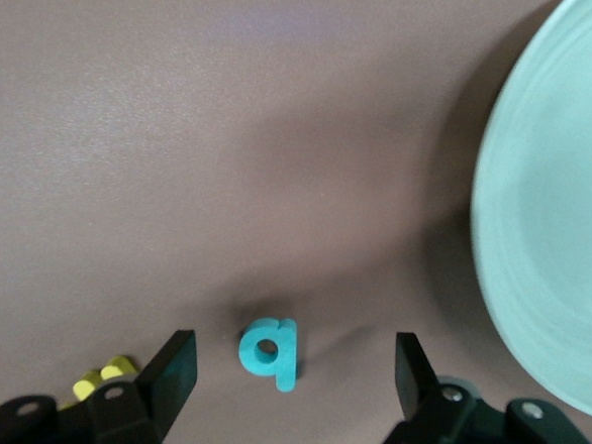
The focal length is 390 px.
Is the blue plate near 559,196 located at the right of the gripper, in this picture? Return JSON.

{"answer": true}

